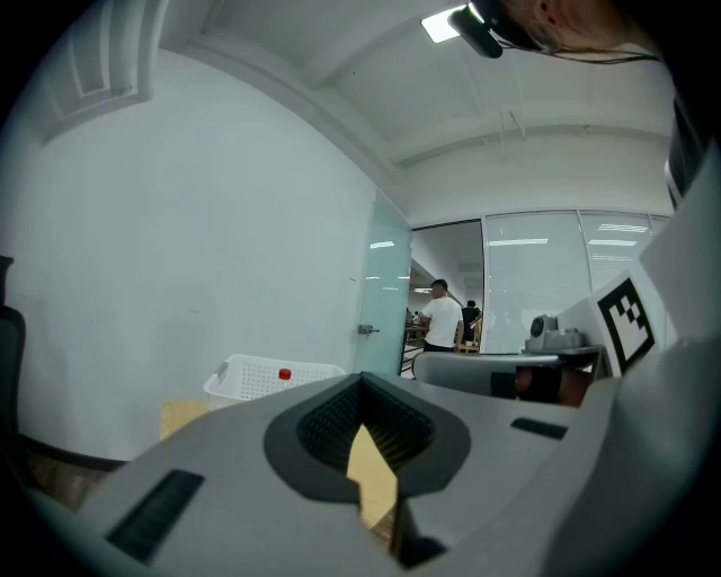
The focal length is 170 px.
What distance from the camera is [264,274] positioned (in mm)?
913

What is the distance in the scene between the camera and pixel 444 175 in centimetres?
213.9

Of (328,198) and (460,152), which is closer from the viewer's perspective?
(328,198)

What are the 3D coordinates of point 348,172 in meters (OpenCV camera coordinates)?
(-0.115, -1.075, 1.415)

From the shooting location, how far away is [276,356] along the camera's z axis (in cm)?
96.3

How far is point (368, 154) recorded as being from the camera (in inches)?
77.32

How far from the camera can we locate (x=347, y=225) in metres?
1.424

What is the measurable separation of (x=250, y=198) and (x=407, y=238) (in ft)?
5.941

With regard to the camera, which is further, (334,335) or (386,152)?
(386,152)

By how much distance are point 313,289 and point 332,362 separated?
62.7 centimetres

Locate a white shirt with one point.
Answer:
[442,321]

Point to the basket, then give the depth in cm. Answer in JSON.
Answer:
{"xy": [265, 378], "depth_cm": 49.0}

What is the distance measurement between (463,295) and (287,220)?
475.0 cm

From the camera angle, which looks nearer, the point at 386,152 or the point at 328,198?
the point at 328,198

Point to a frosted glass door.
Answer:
[385, 293]

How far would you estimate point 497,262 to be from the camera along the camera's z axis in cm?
156.4

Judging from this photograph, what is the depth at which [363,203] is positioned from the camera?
1.584 m

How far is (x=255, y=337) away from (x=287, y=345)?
225 millimetres

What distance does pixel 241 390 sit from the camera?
0.434 meters

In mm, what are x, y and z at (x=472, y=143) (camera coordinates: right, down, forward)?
(1680, -2176, 1828)
